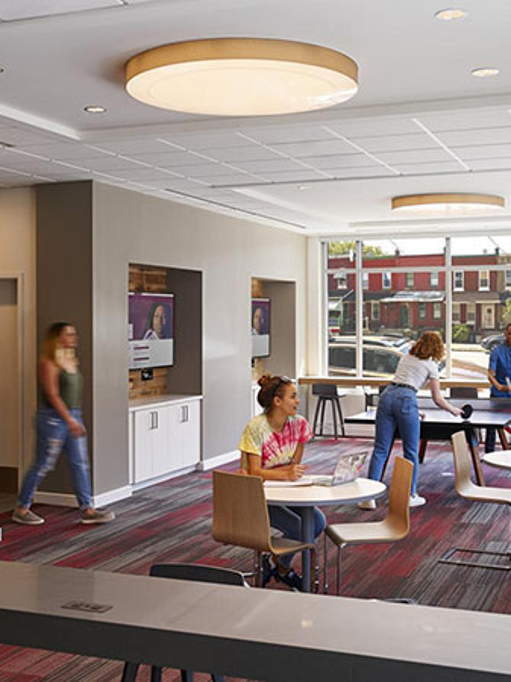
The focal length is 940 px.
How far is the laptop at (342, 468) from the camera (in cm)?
543.4
